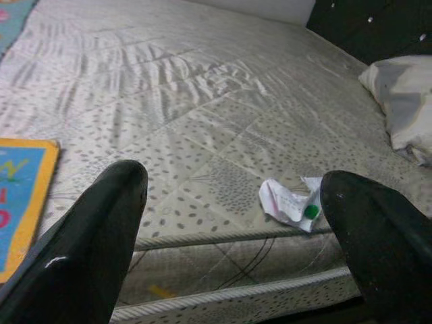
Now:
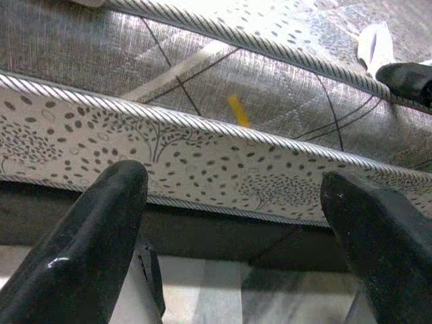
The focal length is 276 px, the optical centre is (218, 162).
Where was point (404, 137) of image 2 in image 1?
[301, 259]
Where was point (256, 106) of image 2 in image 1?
[173, 285]
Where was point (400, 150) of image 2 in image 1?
[303, 268]
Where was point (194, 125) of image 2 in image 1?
[125, 317]
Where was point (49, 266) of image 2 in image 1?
on the gripper
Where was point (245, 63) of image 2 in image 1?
[154, 261]
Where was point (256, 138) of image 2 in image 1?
[181, 307]
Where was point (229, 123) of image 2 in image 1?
[155, 301]
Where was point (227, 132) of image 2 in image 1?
[155, 311]
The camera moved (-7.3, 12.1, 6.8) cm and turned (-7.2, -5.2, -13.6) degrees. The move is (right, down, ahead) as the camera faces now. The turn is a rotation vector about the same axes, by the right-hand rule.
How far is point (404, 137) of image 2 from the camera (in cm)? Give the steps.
Match in image 1: (301, 259)
Lens distortion: small
Corrected for the turn = (301, 259) rotated by (7.2, 5.2, 13.6) degrees = (304, 243)
Parallax in y = 243 - 137 = 106 px
Pixels from centre = 243 - 162 = 81 px
Depth = (focal length * move down - pixels from centre * move ahead) / parallax = (276 * 12.1 - 81 * 6.8) / 106 = (3339.6 - 550.8) / 106 = 2788.8 / 106 = 26.3 cm
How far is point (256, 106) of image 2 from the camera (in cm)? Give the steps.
Match in image 1: (173, 285)
Lens distortion: small
Corrected for the turn = (173, 285) rotated by (7.2, 5.2, 13.6) degrees = (178, 234)
Parallax in y = 234 - 106 = 128 px
Pixels from centre = 234 - 162 = 72 px
Depth = (focal length * move down - pixels from centre * move ahead) / parallax = (276 * 12.1 - 72 * 6.8) / 128 = (3339.6 - 489.6) / 128 = 2850 / 128 = 22.3 cm
